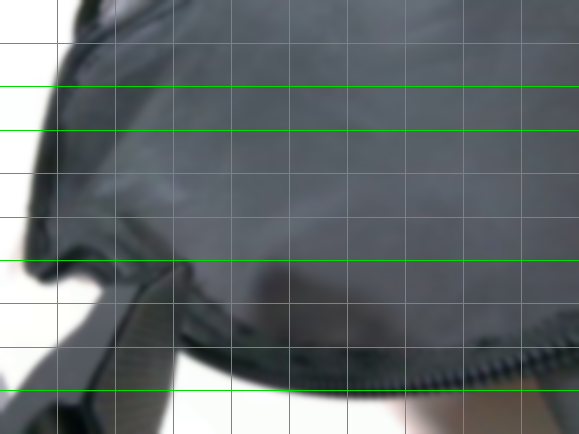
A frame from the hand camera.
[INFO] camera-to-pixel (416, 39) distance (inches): 4.9
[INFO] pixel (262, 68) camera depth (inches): 6.1
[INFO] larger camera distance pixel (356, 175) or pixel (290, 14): pixel (290, 14)
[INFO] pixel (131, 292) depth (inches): 3.1
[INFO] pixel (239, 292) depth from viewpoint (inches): 4.7
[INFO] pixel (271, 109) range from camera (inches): 5.8
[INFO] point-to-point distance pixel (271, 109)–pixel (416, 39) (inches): 1.8
